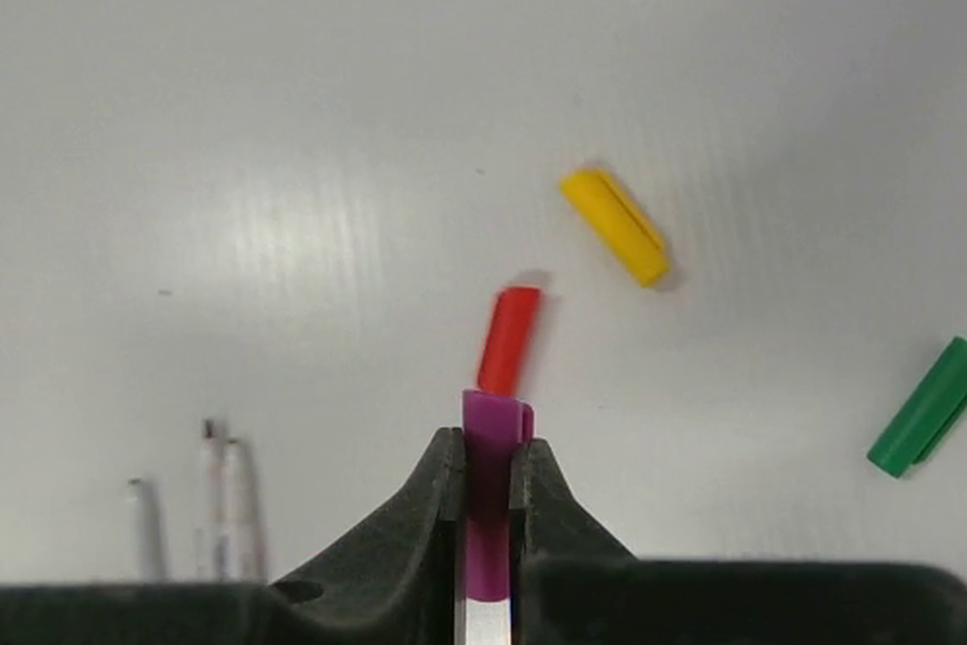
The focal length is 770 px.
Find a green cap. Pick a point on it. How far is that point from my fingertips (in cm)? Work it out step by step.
Where the fingertips would meet: at (515, 446), depth ≈ 14.9 cm
Green cap: at (954, 379), depth ≈ 20.7 cm
Ahead = object depth - fingertip depth = 20.7 - 14.9 = 5.8 cm
Right of the fingertips ≈ 11.9 cm
Down from the fingertips ≈ -1.1 cm
Total distance = √(ahead² + right² + down²) = √(5.8² + 11.9² + (-1.1)²) = 13.3 cm
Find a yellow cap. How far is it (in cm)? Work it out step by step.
Location: (591, 189)
Opposite edges: (576, 171), (663, 273)
Size in pixels = √((663 - 576)² + (273 - 171)²) = 134 px
True size ≈ 4.1 cm
Distance = focal length · true size / size in pixels = 770 · 4.1 / 134 = 23.6 cm
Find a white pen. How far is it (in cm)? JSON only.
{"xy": [142, 509], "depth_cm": 27.9}
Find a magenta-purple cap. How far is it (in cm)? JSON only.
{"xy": [498, 422], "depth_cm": 14.2}
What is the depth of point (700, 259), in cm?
23.2
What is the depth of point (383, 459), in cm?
25.8
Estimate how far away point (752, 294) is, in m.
0.228
